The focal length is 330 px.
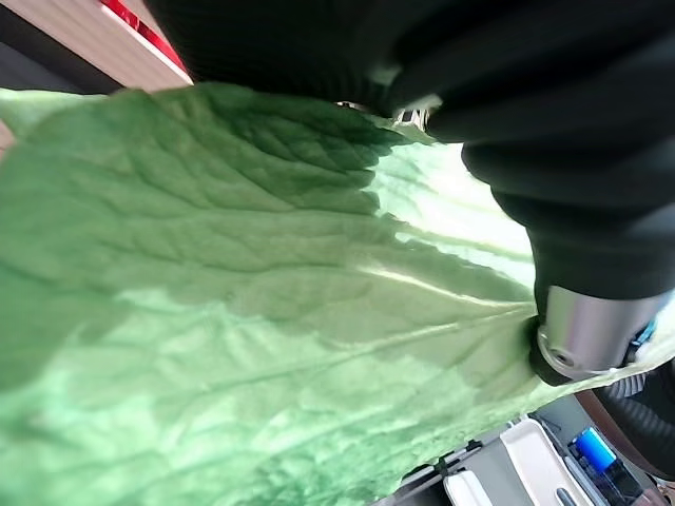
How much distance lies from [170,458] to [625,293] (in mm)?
101

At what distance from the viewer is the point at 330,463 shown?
8.8 centimetres

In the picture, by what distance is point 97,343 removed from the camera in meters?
0.07

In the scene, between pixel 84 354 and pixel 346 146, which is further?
pixel 346 146

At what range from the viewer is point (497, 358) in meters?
0.10

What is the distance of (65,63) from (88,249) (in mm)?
328

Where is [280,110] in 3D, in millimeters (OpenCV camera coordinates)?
(-17, -44, 89)

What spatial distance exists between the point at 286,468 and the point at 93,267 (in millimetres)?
65

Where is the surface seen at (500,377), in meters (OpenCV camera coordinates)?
(0.047, 0.032, 0.098)

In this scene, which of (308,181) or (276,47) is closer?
(276,47)

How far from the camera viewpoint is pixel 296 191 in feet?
0.29

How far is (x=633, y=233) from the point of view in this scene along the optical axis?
0.187 ft

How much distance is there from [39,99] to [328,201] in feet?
0.23

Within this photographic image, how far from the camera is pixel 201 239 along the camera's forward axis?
77 mm

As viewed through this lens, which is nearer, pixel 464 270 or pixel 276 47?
pixel 276 47

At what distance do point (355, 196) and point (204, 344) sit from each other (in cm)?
5.6

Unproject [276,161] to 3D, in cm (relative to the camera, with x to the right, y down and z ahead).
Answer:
(-1.8, -2.9, 8.7)

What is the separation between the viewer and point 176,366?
0.07 metres

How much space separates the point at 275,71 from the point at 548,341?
9.8cm

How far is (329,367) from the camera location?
8.2cm

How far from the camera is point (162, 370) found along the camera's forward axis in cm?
7.2
